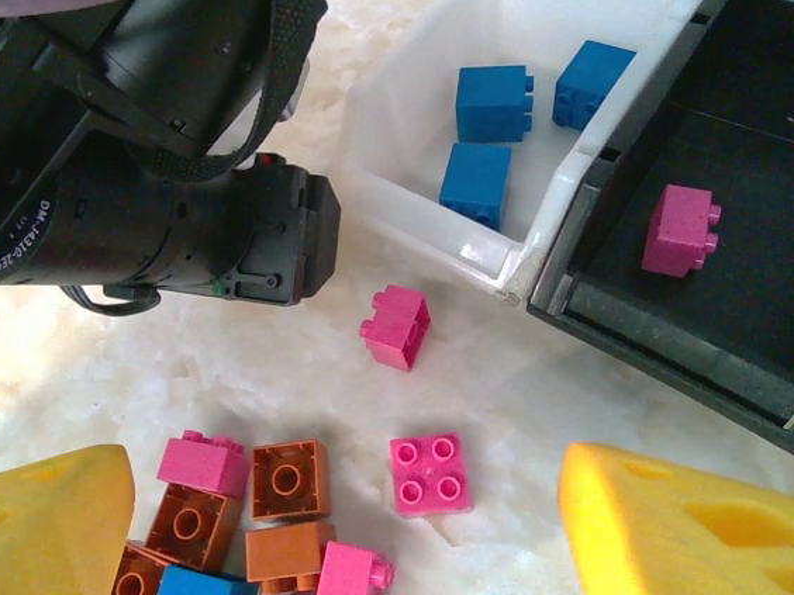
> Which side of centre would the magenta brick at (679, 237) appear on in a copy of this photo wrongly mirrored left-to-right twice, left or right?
Right
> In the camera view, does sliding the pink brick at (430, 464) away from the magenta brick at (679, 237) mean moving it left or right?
Left
